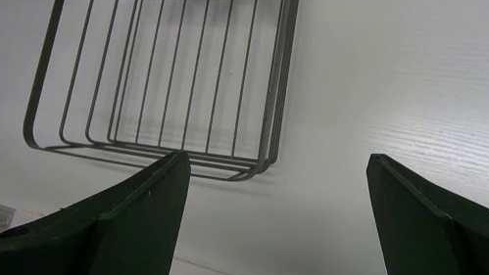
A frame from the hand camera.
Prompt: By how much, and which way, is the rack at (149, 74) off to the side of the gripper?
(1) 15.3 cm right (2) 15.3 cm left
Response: 2

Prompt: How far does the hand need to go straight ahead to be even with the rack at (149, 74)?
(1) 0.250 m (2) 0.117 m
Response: 1

